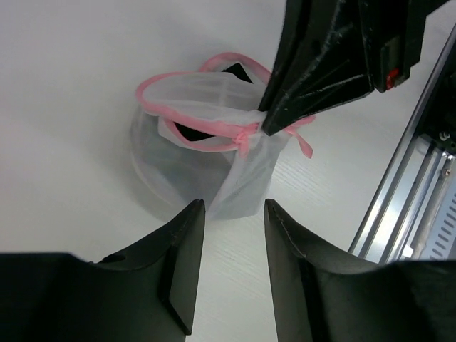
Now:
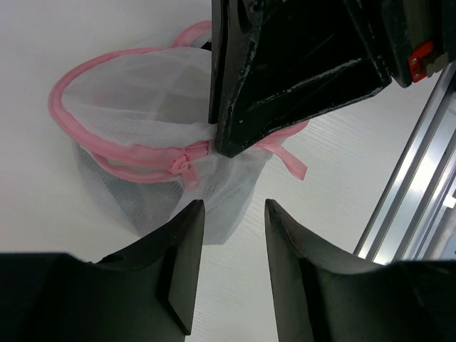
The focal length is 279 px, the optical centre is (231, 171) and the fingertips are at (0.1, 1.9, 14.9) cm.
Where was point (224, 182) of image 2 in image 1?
[256, 159]
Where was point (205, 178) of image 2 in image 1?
[249, 151]
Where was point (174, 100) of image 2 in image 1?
[232, 98]
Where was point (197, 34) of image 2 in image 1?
[218, 62]
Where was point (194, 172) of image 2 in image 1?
[247, 144]
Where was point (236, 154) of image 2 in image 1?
[274, 133]
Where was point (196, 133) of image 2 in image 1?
[253, 116]
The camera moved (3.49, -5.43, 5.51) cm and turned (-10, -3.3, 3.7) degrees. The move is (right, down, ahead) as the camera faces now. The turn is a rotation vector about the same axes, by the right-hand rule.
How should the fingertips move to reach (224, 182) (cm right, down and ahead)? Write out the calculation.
Match in image 1: (256, 159)
Lens distortion: small
Corrected for the turn = (256, 159) rotated by (10, 3.3, -3.7) degrees = (271, 107)
Parallax in y = 107 − 182 = -75 px
Pixels from centre = 107 − 171 = -64 px
Depth = (focal length × move down − pixels from centre × move ahead) / parallax = (279 × (-5.43) − (-64) × 5.51) / (-75) = (-1514.97 − (-352.64)) / (-75) = -1162.33 / (-75) = 15.5 cm
Right of the camera = (x − centre x) × depth / focal length = (224 − 231) × 15.5 / 279 = -0.4 cm
Down from the camera = (y − centre y) × depth / focal length = (182 − 171) × 15.5 / 279 = 0.6 cm
From the fingertips = (right, down, depth) − fingertips = (-0.4, 0.6, 15.5) − (0.1, 1.9, 14.9) = (-0.5, -1.3, 0.6) cm
Would closing now pinch that exact spot? maybe
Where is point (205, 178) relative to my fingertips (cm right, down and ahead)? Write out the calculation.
Match in image 1: (249, 151)
Lens distortion: small
Corrected for the turn = (249, 151) rotated by (10, 3.3, -3.7) degrees = (263, 99)
Parallax in y = 99 − 178 = -79 px
Pixels from centre = 99 − 171 = -72 px
Depth = (focal length × move down − pixels from centre × move ahead) / parallax = (279 × (-5.43) − (-72) × 5.51) / (-79) = (-1514.97 − (-396.72)) / (-79) = -1118.25 / (-79) = 14.2 cm
Right of the camera = (x − centre x) × depth / focal length = (205 − 231) × 14.2 / 279 = -1.3 cm
Down from the camera = (y − centre y) × depth / focal length = (178 − 171) × 14.2 / 279 = 0.4 cm
From the fingertips = (right, down, depth) − fingertips = (-1.3, 0.4, 14.2) − (0.1, 1.9, 14.9) = (-1.4, -1.5, -0.7) cm
Would closing now pinch that exact spot? maybe
